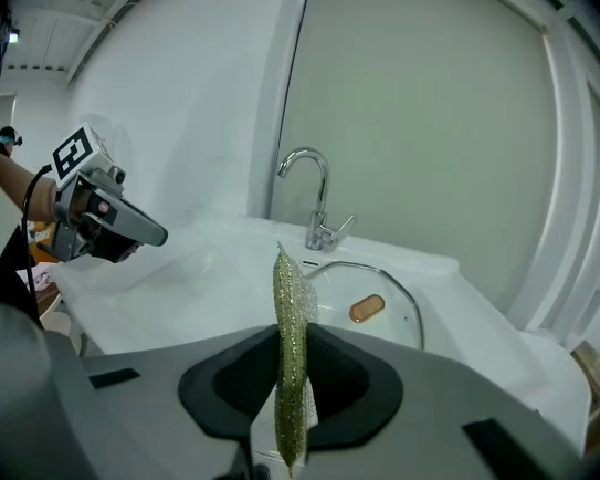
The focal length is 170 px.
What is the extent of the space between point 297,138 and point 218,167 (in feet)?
1.04

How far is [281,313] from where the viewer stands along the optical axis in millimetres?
103

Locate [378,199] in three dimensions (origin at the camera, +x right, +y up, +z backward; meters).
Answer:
(0.300, 0.154, -0.599)

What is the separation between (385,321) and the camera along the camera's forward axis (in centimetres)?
40.4

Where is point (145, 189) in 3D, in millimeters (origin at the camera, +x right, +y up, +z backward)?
(-785, 261, -643)

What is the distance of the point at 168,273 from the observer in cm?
30.9

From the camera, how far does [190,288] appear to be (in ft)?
1.15

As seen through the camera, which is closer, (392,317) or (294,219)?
(392,317)

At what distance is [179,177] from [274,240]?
50.0cm

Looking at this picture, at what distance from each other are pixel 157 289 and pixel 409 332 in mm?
574

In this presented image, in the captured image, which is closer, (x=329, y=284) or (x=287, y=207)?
(x=329, y=284)

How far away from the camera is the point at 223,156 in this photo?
20.22 inches

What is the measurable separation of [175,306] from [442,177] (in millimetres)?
939

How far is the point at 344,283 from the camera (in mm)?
434

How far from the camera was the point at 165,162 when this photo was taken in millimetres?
571

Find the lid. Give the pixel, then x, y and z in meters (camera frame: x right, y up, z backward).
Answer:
[376,300], at (0.142, -0.112, -0.286)

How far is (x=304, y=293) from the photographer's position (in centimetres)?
11.5
